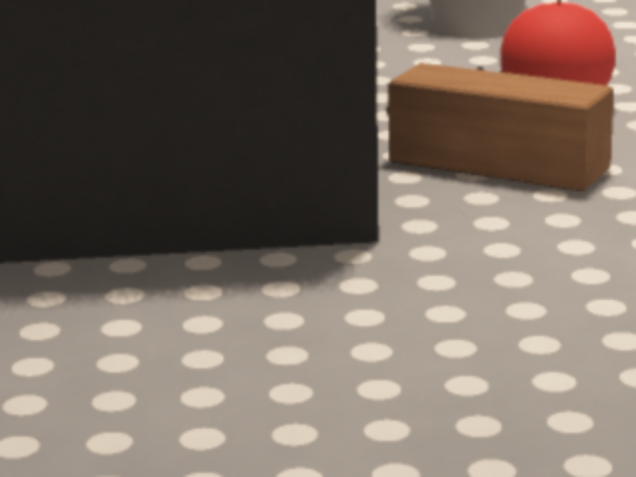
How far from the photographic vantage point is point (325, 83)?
78.9 centimetres

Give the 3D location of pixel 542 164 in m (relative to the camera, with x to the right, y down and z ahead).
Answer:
(0.106, -0.035, 0.876)

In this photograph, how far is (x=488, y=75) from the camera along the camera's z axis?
905 mm

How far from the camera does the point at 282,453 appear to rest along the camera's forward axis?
0.638 meters

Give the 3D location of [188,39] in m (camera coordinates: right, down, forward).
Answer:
(-0.055, -0.084, 0.776)

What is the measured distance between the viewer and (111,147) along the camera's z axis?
2.594 ft

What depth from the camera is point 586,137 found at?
86.1 cm

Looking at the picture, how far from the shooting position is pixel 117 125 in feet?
2.583

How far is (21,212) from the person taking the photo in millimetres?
798

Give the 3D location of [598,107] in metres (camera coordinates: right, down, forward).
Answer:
(0.132, -0.061, 0.869)

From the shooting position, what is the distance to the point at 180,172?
2.617 ft

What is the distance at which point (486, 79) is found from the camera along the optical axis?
35.39 inches

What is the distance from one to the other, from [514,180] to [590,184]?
37 mm
